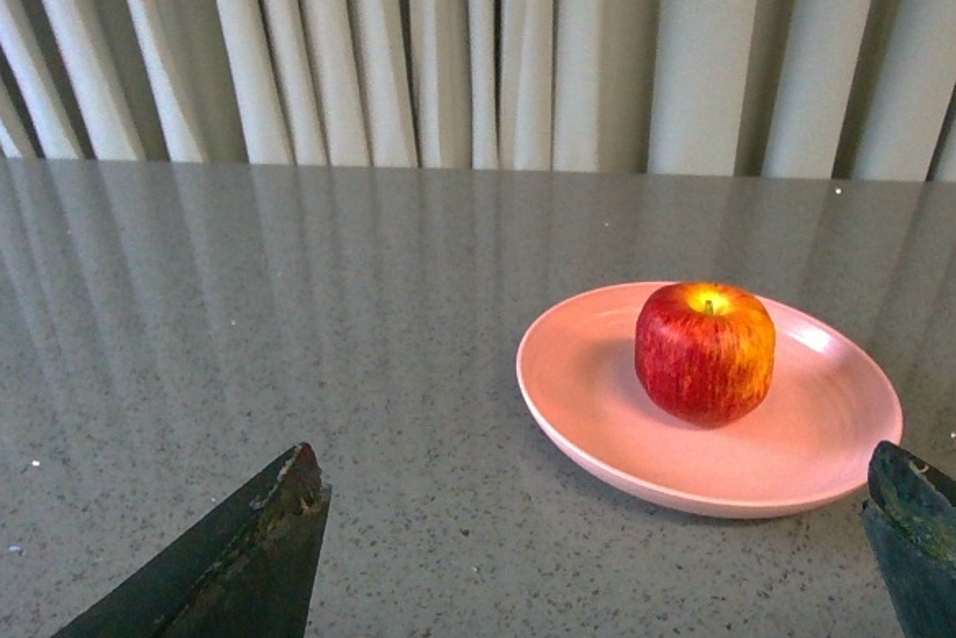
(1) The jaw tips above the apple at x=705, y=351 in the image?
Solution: no
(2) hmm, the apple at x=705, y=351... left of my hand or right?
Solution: right
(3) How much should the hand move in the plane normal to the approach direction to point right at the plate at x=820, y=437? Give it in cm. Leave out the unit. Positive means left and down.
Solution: [-14.0, 14.7]
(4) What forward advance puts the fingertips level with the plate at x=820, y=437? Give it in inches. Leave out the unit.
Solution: 6.9
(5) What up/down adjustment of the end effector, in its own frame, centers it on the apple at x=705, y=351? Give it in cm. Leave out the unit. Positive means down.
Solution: 9.8
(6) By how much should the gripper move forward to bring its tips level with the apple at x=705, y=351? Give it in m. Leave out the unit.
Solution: 0.178
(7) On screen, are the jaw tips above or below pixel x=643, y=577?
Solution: above
